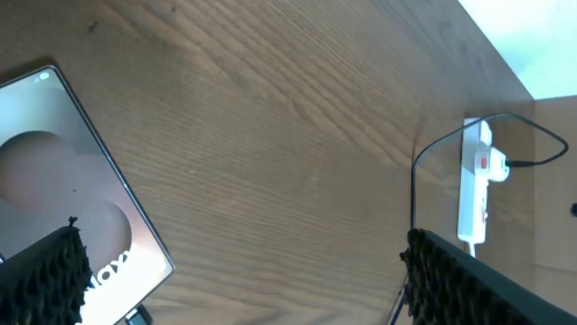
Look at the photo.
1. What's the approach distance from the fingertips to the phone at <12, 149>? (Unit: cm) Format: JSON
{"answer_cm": 10.7}
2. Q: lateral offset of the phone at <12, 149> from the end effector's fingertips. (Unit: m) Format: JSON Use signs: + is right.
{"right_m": -0.135}
